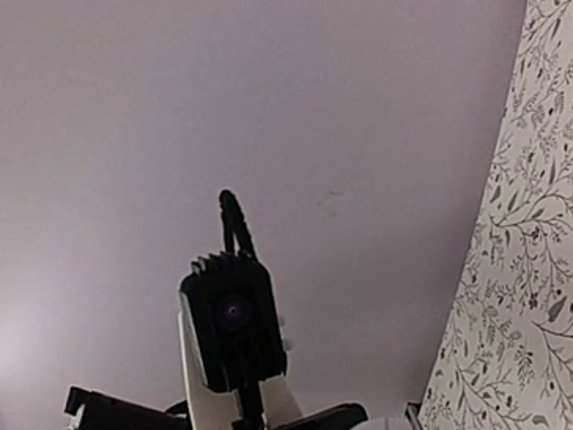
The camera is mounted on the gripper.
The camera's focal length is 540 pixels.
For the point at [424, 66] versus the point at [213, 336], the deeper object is the point at [424, 66].
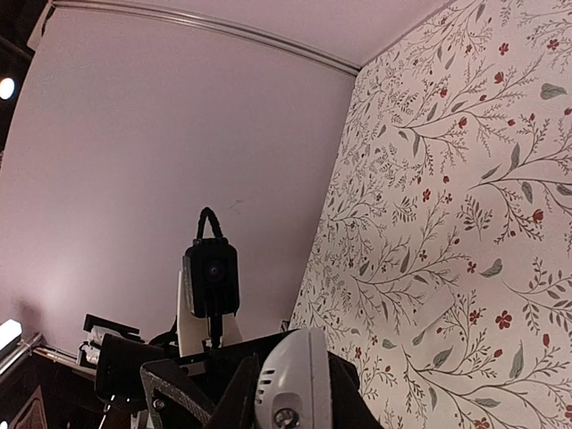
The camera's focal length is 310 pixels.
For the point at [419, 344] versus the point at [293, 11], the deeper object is the point at [293, 11].
